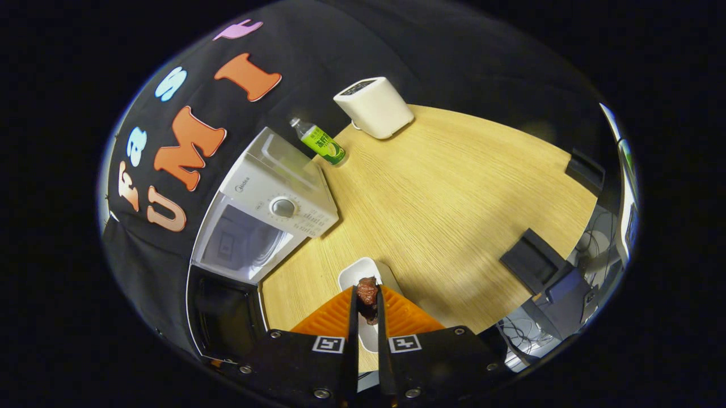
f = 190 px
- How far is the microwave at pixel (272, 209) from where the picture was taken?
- Approximately 27.8 cm.
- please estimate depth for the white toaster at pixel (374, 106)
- 34.1 cm or so.
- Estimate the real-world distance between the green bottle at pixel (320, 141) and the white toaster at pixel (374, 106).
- Roughly 18.2 cm.
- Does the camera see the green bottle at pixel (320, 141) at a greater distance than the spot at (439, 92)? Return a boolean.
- false
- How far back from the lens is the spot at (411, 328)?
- Around 7.5 cm.
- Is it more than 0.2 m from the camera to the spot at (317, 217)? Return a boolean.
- true
